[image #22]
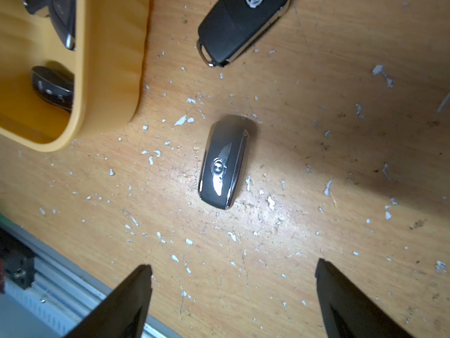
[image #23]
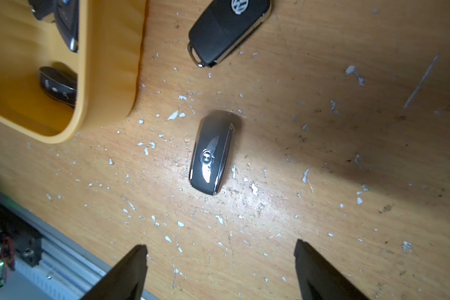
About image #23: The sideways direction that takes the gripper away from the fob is right.
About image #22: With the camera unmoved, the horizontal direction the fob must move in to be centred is right.
